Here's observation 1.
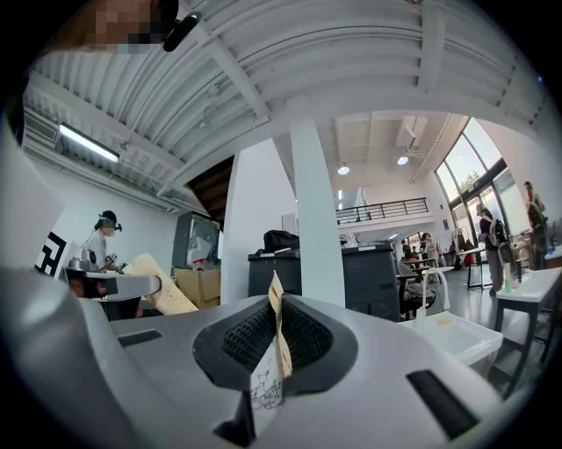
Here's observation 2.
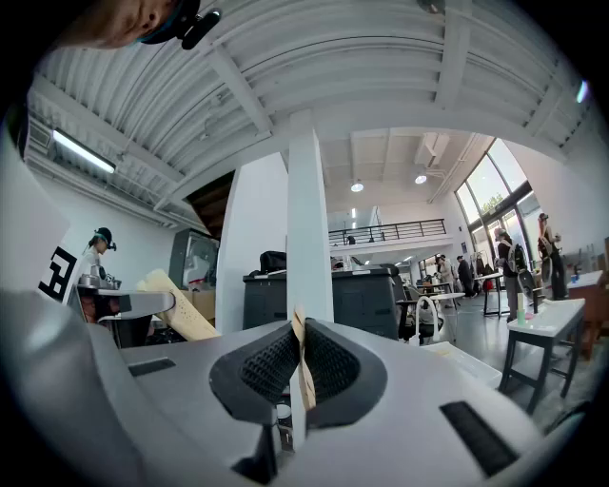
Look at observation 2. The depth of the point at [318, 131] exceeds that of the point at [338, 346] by 1.15 m.
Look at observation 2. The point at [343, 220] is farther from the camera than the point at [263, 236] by 4.86 m.
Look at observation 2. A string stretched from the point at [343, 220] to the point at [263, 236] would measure 5.55 m.
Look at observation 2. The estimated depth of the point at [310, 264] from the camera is 0.72 m.
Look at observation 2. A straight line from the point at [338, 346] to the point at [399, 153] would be 6.69 m long.
